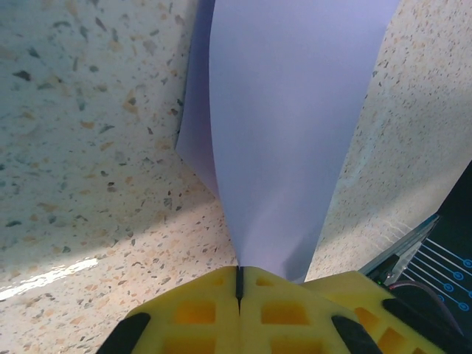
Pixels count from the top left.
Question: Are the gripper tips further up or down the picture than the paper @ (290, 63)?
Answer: down

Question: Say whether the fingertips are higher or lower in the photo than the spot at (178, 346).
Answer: higher

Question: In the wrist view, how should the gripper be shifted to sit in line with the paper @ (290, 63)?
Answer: 0.018 m right / 0.063 m up

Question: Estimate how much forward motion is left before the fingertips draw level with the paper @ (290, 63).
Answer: 0.042 m

